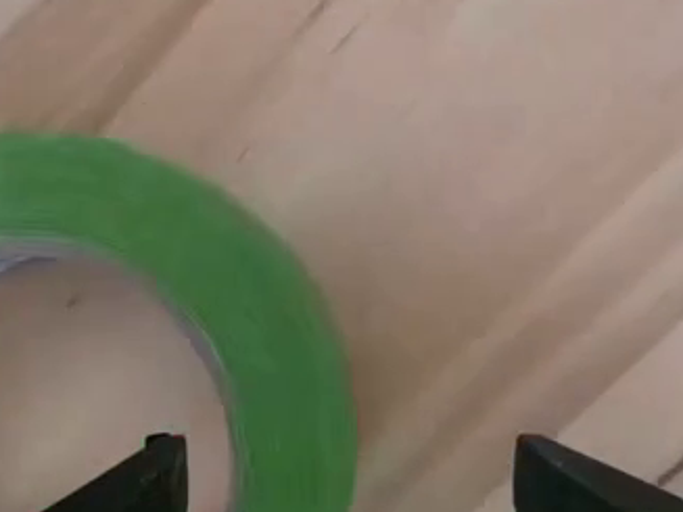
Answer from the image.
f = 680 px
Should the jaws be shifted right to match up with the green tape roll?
no
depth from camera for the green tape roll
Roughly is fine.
0.12 m
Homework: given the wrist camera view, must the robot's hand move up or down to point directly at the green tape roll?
up
